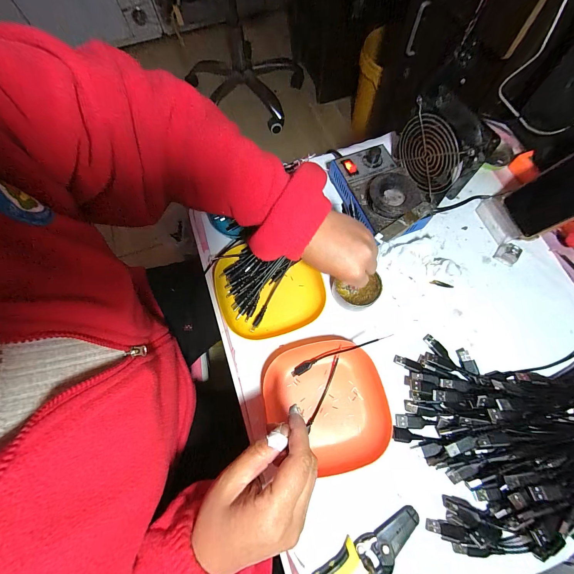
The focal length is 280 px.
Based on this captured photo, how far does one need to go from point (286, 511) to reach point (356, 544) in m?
0.170

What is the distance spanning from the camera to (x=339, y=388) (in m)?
0.353

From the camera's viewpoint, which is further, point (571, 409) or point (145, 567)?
point (571, 409)

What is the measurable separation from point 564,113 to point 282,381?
1.876 feet

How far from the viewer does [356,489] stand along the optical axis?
0.436 meters

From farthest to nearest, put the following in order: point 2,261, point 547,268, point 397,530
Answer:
point 547,268 > point 397,530 > point 2,261

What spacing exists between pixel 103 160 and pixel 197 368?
1.362ft

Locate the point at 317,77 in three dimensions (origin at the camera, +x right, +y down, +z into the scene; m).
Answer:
(0.135, -0.922, 1.227)

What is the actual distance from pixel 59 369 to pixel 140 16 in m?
1.828

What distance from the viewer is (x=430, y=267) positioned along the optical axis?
39.6cm

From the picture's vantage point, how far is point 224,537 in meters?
0.199

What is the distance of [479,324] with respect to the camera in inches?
15.14

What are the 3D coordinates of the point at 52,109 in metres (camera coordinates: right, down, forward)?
(-0.188, -0.142, 0.223)

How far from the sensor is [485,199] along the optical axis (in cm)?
45.1

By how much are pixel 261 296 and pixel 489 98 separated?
579 millimetres

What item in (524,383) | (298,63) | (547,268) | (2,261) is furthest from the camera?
(298,63)

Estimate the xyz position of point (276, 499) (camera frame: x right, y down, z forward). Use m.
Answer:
(-0.007, 0.149, 0.196)

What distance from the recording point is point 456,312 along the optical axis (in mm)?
390

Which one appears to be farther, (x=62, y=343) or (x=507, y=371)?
(x=507, y=371)

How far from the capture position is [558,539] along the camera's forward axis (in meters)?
0.273

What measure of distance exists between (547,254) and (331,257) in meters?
0.359

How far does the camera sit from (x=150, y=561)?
20.8 cm

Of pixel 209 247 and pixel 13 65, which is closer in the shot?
pixel 13 65
